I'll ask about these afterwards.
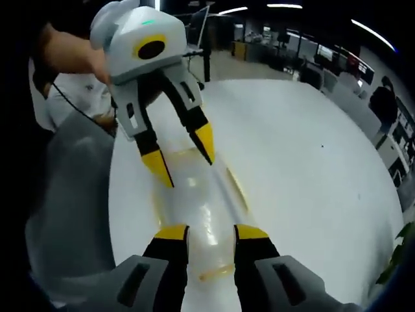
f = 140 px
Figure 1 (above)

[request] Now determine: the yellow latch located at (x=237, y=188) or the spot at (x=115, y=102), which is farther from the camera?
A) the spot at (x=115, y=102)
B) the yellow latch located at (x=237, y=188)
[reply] B) the yellow latch located at (x=237, y=188)
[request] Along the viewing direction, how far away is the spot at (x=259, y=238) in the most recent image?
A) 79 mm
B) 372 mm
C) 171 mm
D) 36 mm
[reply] A) 79 mm
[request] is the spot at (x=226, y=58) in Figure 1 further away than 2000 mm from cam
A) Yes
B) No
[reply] A) Yes
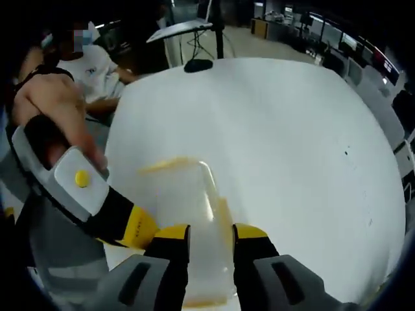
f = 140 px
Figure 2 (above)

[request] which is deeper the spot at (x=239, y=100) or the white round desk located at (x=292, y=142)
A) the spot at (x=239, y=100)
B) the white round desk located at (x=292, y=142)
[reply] A) the spot at (x=239, y=100)
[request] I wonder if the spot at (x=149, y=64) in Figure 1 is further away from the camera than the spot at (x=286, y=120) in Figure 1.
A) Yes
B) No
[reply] B) No
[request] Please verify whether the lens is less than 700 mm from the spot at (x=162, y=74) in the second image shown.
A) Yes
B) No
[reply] A) Yes
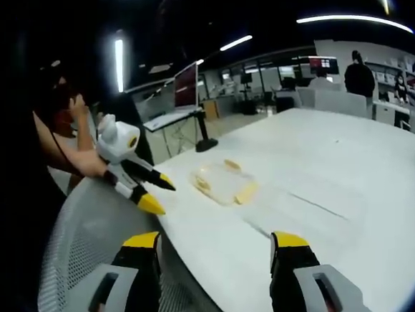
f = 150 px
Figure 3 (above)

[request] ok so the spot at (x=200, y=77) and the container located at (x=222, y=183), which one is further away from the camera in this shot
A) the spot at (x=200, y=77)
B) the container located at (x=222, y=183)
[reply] A) the spot at (x=200, y=77)
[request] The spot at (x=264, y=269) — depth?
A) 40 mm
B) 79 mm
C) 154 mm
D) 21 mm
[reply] C) 154 mm
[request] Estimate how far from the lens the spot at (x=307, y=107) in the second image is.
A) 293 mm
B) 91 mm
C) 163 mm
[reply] A) 293 mm
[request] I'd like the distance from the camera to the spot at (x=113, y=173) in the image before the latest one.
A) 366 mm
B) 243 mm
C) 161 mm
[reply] B) 243 mm
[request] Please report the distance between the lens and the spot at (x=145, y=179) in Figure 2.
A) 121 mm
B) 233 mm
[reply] B) 233 mm
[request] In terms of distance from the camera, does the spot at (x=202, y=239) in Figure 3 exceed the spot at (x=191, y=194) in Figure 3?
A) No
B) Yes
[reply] A) No
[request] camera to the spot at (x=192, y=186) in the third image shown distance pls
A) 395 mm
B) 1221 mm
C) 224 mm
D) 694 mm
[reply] A) 395 mm
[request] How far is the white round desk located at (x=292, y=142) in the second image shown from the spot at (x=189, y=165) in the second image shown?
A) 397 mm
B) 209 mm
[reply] B) 209 mm
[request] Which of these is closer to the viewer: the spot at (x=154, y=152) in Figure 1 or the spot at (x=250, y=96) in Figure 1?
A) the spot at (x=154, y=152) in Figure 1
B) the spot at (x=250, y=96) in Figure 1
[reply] A) the spot at (x=154, y=152) in Figure 1
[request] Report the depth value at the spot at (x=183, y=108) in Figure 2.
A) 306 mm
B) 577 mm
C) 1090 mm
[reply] A) 306 mm
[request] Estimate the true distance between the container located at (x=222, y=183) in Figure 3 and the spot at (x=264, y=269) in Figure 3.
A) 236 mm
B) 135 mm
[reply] A) 236 mm
